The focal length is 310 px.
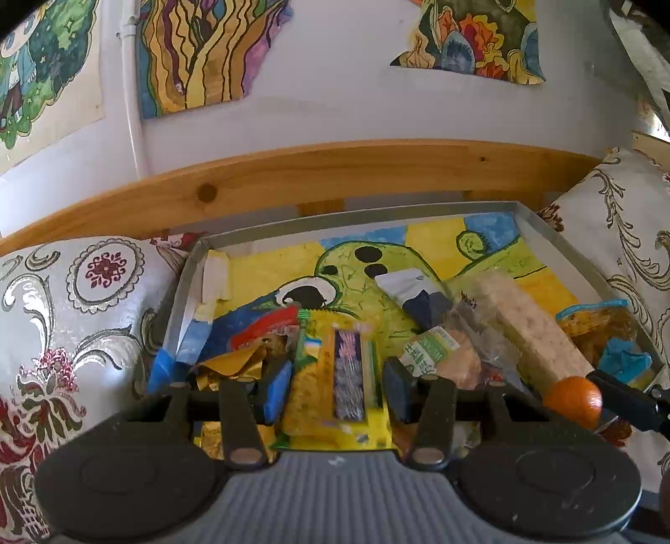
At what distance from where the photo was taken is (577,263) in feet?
0.75

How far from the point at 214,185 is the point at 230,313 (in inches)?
4.77

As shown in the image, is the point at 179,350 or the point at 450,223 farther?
the point at 450,223

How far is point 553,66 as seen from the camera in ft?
0.93

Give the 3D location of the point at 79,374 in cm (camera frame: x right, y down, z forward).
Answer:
(-16.9, 5.4, 14.4)

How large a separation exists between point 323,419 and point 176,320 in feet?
0.48

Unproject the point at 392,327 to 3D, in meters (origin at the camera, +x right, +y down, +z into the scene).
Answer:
(0.040, 0.027, 0.228)

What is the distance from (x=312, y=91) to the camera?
0.29m

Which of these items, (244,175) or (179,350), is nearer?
(179,350)

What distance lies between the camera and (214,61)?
0.25 meters

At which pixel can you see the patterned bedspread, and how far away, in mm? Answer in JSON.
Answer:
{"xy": [84, 301], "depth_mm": 171}

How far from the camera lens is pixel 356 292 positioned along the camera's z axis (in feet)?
0.85

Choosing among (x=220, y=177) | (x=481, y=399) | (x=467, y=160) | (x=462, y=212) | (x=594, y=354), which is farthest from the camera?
(x=462, y=212)

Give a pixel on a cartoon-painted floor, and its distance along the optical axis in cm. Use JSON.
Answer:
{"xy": [434, 244], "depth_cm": 29.4}

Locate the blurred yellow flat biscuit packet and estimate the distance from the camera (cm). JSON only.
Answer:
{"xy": [335, 373], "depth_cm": 14.1}

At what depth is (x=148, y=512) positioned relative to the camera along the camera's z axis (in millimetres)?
38

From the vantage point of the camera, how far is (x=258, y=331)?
216mm

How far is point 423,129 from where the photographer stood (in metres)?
0.33

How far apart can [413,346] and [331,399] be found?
5.6 centimetres

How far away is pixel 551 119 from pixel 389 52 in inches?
10.55
